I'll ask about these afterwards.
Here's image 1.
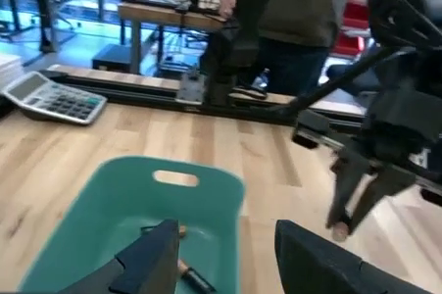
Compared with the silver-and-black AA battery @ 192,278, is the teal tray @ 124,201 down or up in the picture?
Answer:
up
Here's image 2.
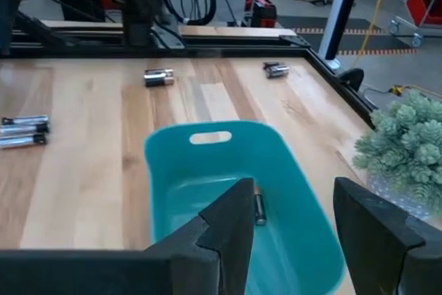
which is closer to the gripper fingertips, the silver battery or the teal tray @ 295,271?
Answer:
the teal tray
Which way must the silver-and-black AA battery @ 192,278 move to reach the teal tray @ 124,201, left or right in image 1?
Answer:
left
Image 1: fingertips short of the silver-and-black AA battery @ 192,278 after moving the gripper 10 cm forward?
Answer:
yes
